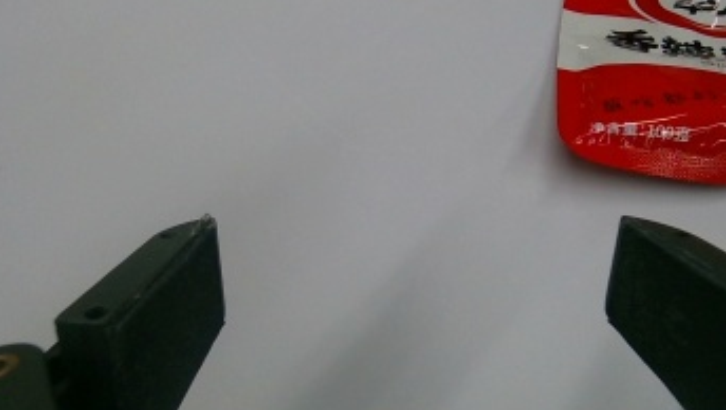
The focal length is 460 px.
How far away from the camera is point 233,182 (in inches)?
8.09

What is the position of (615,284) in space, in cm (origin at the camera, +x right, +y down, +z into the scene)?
(5.2, 1.6, 9.3)

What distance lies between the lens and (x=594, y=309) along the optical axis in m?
0.165

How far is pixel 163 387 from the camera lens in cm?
7.4

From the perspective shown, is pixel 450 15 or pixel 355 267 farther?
pixel 450 15

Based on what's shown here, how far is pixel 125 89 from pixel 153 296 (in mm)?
209

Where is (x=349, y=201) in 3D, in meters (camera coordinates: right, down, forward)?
(-0.006, -0.001, 0.197)

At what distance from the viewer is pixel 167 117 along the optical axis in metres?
0.230

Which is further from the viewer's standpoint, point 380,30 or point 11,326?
point 380,30

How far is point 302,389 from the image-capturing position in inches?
6.10

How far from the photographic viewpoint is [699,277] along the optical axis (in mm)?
73

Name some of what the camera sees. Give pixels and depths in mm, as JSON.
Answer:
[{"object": "red snack bag", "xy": [697, 60], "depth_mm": 219}]

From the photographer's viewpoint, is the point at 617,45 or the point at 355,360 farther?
the point at 617,45

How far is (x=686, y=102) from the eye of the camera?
18.6cm

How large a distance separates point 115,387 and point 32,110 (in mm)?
232

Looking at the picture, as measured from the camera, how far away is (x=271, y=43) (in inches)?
10.17

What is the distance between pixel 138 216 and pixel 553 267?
6.81 inches

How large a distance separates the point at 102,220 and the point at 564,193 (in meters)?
0.198
